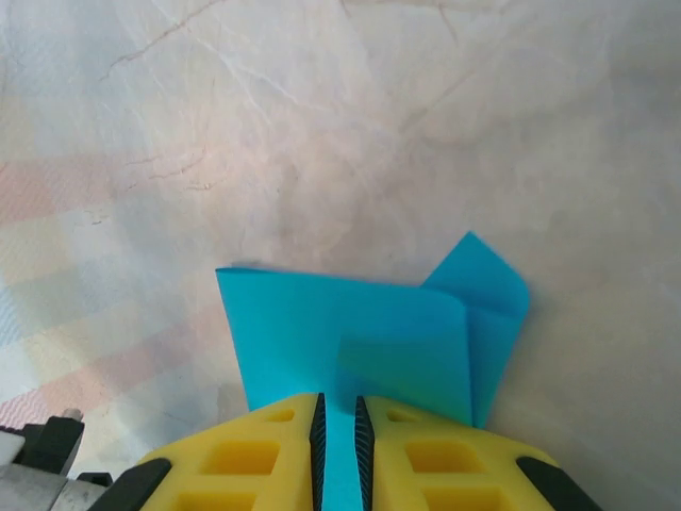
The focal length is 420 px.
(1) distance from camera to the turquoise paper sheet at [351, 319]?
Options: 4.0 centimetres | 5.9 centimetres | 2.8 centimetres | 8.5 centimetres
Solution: 8.5 centimetres
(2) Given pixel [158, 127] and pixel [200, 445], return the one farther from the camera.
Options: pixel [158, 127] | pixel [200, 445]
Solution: pixel [158, 127]
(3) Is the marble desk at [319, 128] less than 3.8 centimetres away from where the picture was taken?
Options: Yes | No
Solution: No
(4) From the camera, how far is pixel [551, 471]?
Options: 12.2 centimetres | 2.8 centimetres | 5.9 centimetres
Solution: 5.9 centimetres
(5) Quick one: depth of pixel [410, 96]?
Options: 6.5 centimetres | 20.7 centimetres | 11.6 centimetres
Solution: 6.5 centimetres
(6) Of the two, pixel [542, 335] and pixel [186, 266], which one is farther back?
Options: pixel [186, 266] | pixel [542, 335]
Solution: pixel [186, 266]
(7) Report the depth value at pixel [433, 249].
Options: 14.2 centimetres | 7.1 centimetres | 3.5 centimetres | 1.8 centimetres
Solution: 7.1 centimetres
